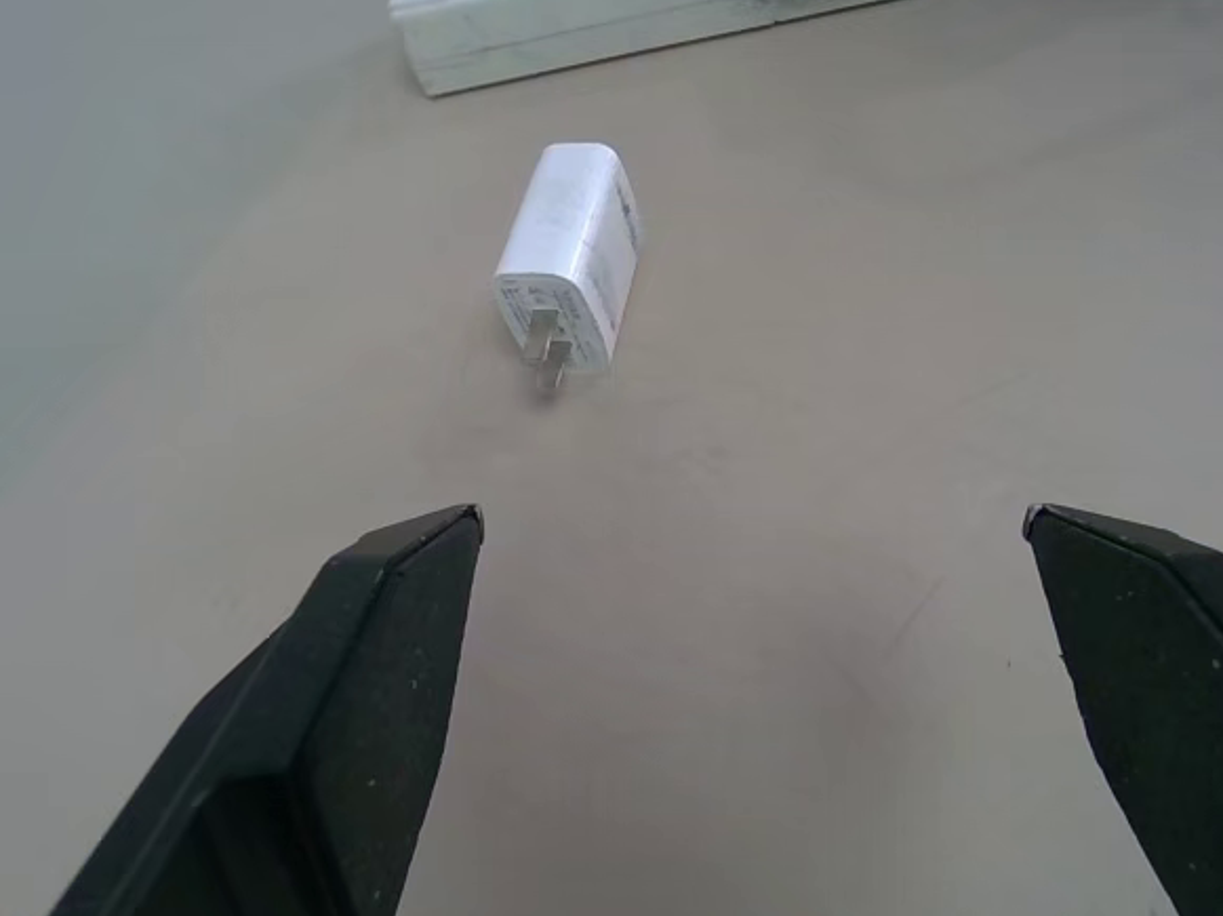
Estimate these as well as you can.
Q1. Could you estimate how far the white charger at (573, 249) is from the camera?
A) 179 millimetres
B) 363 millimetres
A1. A) 179 millimetres

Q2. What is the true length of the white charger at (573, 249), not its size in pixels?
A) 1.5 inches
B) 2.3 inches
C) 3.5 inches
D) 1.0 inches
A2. B) 2.3 inches

